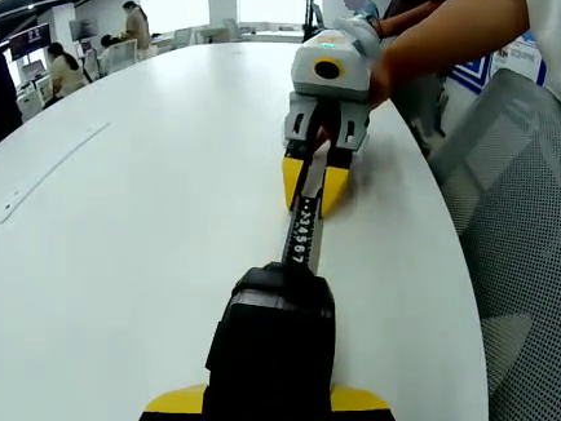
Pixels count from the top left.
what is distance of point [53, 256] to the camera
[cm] 20.6 centimeters
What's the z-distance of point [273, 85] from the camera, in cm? 61.2 centimeters
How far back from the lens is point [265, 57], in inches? 38.4 inches
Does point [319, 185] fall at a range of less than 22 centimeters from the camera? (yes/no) no
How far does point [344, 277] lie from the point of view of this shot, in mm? 206 millimeters
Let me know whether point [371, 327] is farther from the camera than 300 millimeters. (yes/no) no
